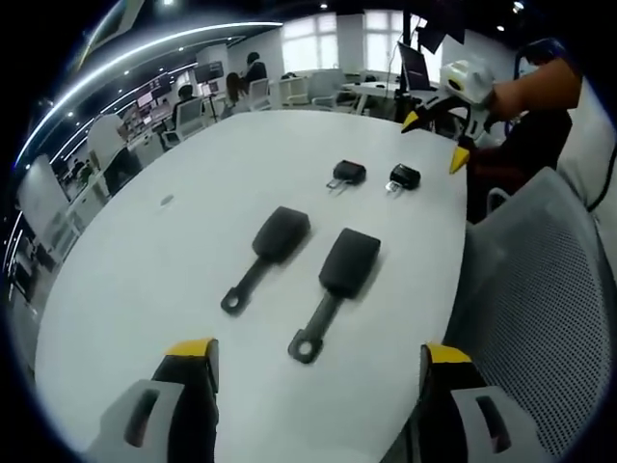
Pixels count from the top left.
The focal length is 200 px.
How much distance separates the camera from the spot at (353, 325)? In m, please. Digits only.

0.20

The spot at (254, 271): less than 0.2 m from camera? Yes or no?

No

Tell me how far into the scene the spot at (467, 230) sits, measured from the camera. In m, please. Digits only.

0.27

